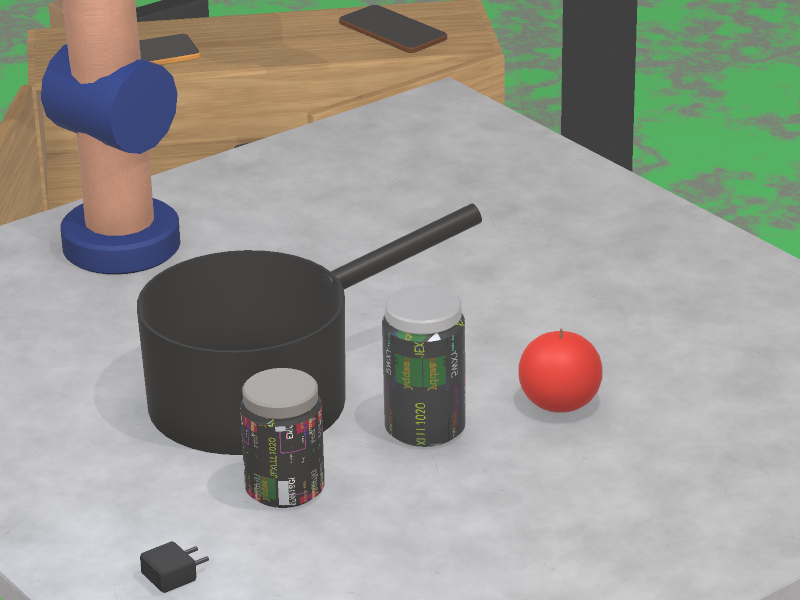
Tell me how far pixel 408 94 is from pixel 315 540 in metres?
0.957

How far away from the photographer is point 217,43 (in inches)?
135.41

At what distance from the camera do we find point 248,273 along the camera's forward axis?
2.492 m

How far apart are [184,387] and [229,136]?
130.6 cm

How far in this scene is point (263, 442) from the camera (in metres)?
2.251

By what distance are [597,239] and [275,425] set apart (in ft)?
2.033

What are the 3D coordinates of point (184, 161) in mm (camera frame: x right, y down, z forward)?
(-307, -197, 3556)

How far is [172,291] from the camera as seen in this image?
2464 millimetres

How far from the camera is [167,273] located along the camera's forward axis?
2451mm

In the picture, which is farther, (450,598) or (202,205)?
(202,205)

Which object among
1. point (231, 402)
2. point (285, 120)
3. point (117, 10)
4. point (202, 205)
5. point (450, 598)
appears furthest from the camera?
point (285, 120)

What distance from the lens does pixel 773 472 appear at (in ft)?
7.628

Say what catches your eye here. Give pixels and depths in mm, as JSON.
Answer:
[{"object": "charger", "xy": [170, 566], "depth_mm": 2172}]

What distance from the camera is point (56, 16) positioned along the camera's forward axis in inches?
195.42

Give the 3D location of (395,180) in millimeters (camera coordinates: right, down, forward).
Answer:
(-5, -137, 2868)

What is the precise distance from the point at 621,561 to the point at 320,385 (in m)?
0.351

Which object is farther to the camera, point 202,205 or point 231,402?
point 202,205

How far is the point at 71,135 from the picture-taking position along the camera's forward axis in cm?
357.7
